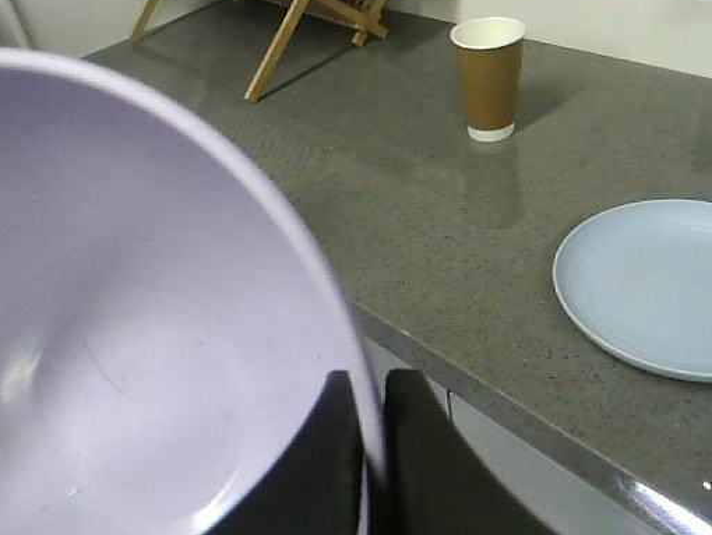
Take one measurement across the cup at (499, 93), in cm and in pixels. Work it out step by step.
Physical size ≈ 14.4 cm
Edges: (485, 18), (507, 135)
Apparent size = √((507 − 485)² + (135 − 18)²) = 119 px
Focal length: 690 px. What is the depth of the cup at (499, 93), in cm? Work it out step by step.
Depth = focal length × physical size / apparent size = 690 × 14.4 / 119 = 83.5 cm
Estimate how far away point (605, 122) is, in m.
0.868
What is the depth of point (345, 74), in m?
1.095
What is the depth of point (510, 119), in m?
0.861
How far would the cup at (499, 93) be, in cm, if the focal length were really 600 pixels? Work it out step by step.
Depth = focal length × physical size / apparent size = 600 × 14.4 / 119 = 72.6 cm
